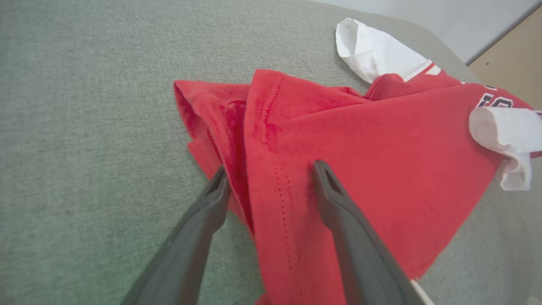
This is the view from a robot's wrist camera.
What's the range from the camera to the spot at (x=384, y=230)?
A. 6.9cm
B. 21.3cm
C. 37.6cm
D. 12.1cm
D.
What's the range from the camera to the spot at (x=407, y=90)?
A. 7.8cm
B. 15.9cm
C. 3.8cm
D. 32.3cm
B.
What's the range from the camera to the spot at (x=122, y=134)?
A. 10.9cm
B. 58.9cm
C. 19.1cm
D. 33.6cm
A.
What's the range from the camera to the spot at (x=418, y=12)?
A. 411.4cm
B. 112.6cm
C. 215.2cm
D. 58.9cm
D.
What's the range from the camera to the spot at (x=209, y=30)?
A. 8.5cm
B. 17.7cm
B.
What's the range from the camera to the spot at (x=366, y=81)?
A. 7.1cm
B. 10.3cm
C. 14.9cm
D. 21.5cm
D.
